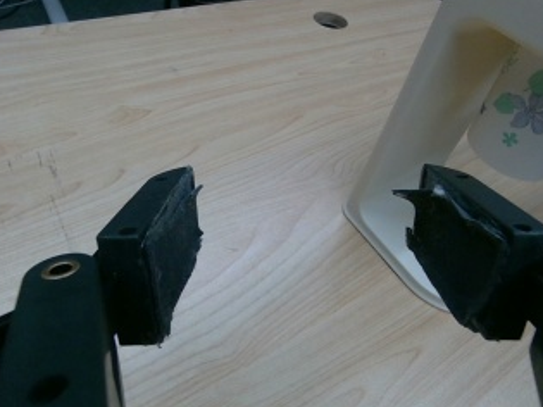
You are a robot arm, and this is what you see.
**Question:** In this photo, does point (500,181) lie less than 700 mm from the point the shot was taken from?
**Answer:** Yes.

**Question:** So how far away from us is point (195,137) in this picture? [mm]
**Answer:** Around 337 mm.

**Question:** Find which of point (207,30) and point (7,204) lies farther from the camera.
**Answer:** Point (207,30).

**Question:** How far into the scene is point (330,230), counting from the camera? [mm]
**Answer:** Around 292 mm.

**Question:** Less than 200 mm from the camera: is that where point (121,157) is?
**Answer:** No.

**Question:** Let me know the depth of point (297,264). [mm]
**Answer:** Around 269 mm.

